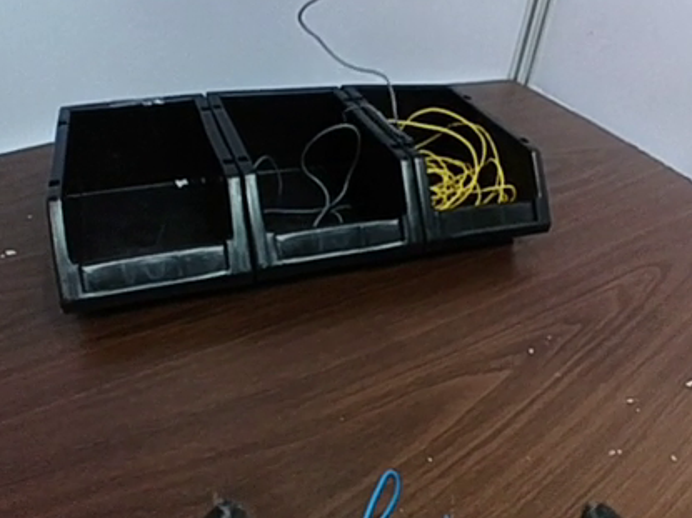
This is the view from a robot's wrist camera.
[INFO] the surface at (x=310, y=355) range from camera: 33.6 cm.
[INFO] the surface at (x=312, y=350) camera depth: 33.9 cm.
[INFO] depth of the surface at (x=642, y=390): 33.4 cm.
